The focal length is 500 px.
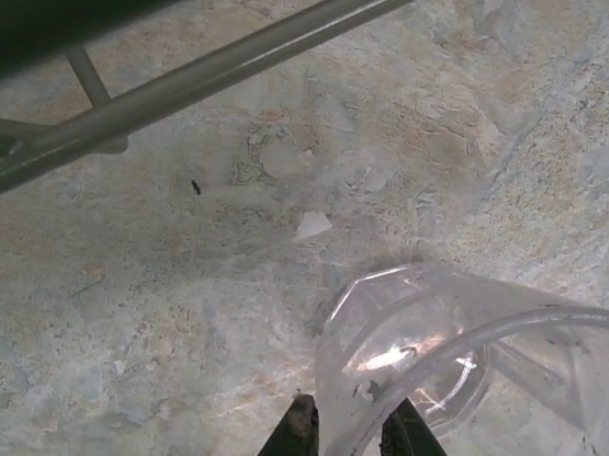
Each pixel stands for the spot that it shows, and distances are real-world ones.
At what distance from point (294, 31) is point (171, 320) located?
9.9 centimetres

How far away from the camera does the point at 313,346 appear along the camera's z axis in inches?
6.66

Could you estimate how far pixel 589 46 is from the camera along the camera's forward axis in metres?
0.163

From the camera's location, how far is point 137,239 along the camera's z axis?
159 millimetres

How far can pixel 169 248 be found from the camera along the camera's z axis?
0.526 feet

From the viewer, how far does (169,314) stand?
16.3cm

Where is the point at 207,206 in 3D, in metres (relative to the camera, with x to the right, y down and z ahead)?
(-0.030, -0.007, 0.160)

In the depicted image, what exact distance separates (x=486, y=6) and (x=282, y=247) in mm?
102

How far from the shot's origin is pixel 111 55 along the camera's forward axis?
151 millimetres

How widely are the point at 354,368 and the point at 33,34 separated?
0.456 feet

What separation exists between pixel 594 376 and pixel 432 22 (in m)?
0.143

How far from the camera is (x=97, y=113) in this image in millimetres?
152

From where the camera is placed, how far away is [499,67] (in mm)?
161

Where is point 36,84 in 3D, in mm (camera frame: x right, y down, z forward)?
(-77, -41, 150)

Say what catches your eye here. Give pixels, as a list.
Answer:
- clear glass [523,419]
